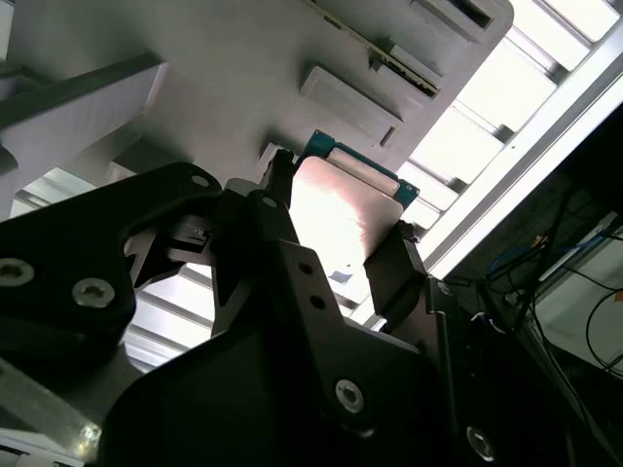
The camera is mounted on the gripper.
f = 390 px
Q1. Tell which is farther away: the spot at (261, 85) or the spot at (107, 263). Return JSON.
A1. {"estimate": "spot at (261, 85)"}

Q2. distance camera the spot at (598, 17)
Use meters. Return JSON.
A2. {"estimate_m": 0.194}

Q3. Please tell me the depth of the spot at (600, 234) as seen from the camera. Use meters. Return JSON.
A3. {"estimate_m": 0.923}

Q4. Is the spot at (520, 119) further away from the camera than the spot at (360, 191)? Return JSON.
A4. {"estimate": true}

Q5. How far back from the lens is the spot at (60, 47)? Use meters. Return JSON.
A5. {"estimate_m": 0.203}

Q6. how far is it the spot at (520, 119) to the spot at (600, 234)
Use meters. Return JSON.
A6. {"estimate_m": 0.913}

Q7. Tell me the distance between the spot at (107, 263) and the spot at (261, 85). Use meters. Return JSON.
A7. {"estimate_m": 0.164}

